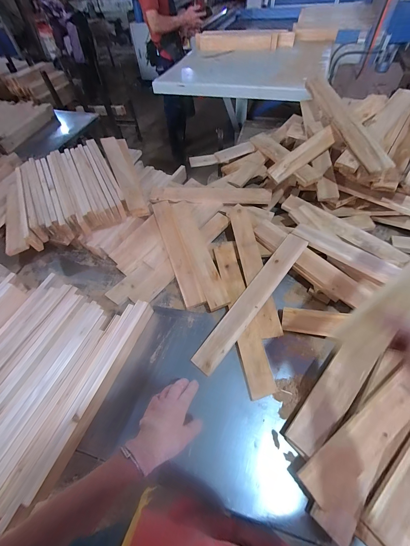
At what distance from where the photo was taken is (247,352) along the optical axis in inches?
25.48

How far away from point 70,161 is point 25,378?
871 mm

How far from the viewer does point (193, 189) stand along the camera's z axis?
100.6 centimetres

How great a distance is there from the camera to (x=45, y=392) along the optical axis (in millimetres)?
591

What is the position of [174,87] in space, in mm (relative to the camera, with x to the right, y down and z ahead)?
(-180, -1084, 1348)

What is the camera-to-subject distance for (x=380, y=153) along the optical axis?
75.1cm

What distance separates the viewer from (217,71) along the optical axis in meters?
1.65

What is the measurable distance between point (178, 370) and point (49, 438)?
0.33 meters

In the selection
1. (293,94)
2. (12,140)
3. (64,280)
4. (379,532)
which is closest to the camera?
(379,532)

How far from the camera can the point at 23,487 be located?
0.49 m

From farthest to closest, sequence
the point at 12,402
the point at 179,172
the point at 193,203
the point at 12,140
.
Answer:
1. the point at 12,140
2. the point at 179,172
3. the point at 193,203
4. the point at 12,402

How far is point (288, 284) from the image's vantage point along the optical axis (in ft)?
2.62

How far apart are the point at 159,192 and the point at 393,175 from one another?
2.855ft

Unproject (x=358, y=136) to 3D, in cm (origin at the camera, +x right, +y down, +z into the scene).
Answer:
(53.4, -47.4, 79.9)

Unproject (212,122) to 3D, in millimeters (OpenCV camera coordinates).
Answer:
(78, -1577, 2407)

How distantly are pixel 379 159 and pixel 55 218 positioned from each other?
1.10m

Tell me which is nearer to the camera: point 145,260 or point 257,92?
point 145,260

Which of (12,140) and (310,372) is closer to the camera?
(310,372)

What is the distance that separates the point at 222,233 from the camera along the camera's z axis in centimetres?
94.1

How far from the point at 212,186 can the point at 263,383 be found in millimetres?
809

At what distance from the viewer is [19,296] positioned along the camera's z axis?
754mm

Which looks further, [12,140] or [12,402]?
[12,140]

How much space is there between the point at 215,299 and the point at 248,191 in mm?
494
